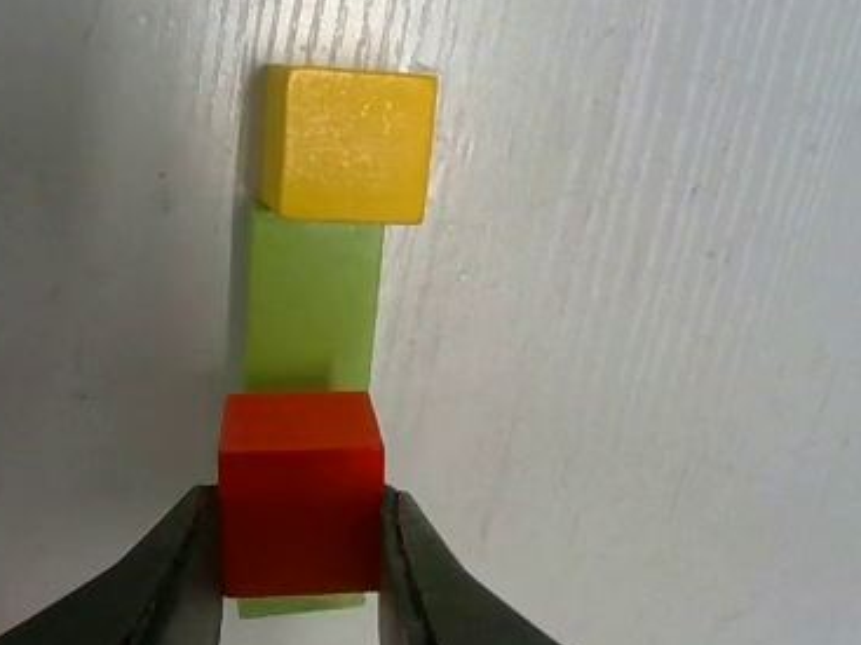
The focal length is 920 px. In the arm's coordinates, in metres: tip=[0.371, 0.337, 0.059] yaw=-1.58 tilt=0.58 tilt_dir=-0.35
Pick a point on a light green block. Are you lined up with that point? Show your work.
Light green block: pixel (315, 301)
Spot straight below the gripper: (304, 510)
Offset right in the image ≈ 0.008 m
Offset up in the image ≈ 0.027 m
Image right, in the arm's axes = (cos(yaw), sin(yaw)) = (cos(-1.58), sin(-1.58)) = (-0.009, -1.000)
Image up, in the arm's axes = (-sin(yaw), cos(yaw)) = (1.000, -0.009)
Move = offset right × image right + offset up × image up = 0.008 × (-0.009, -1.000) + 0.027 × (1.000, -0.009) = (0.027, -0.008) m
Goal = tip + move = (0.371, 0.337) + (0.027, -0.008) = (0.398, 0.329) m
Length of the move = √(0.027² + (-0.008)²) = 0.028 m
Lined up (within 0.02 m)? 0.028 ≥ 0.02, so no
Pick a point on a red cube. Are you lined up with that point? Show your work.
Red cube: pixel (299, 477)
Spot straight below the gripper: (304, 510)
Offset right in the image ≈ -0.001 m
Offset up in the image ≈ 0.006 m
Image right, in the arm's axes = (cos(yaw), sin(yaw)) = (cos(-1.58), sin(-1.58)) = (-0.009, -1.000)
Image up, in the arm's axes = (-sin(yaw), cos(yaw)) = (1.000, -0.009)
Move = offset right × image right + offset up × image up = -0.001 × (-0.009, -1.000) + 0.006 × (1.000, -0.009) = (0.006, 0.001) m
Goal = tip + move = (0.371, 0.337) + (0.006, 0.001) = (0.377, 0.338) m
Length of the move = √(0.006² + 0.001²) = 0.006 m
Lined up (within 0.02 m)? 0.006 < 0.02, so yes
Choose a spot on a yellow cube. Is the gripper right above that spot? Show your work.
Yellow cube: pixel (346, 141)
Spot straight below the gripper: (304, 510)
Offset right in the image ≈ 0.010 m
Offset up in the image ≈ 0.056 m
Image right, in the arm's axes = (cos(yaw), sin(yaw)) = (cos(-1.58), sin(-1.58)) = (-0.009, -1.000)
Image up, in the arm's axes = (-sin(yaw), cos(yaw)) = (1.000, -0.009)
Move = offset right × image right + offset up × image up = 0.010 × (-0.009, -1.000) + 0.056 × (1.000, -0.009) = (0.056, -0.011) m
Goal = tip + move = (0.371, 0.337) + (0.056, -0.011) = (0.427, 0.326) m
Length of the move = √(0.056² + (-0.011)²) = 0.057 m
Lined up (within 0.02 m)? 0.057 ≥ 0.02, so no
